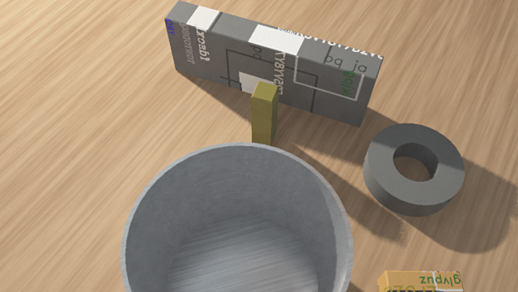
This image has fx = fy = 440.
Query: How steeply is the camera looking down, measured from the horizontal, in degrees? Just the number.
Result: 57
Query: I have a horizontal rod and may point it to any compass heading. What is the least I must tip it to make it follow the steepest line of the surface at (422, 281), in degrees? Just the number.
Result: 0
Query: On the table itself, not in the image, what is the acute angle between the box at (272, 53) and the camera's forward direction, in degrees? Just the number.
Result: 69
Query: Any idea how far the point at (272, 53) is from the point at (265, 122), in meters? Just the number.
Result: 0.051
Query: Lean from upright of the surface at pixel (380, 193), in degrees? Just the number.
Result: 0
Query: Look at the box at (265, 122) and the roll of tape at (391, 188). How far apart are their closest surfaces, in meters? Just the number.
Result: 0.070
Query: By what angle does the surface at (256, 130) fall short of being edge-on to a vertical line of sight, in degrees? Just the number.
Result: 0
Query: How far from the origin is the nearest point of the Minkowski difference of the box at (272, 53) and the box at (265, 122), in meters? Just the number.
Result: 0.028
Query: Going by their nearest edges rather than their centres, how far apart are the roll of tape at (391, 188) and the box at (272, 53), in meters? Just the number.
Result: 0.018
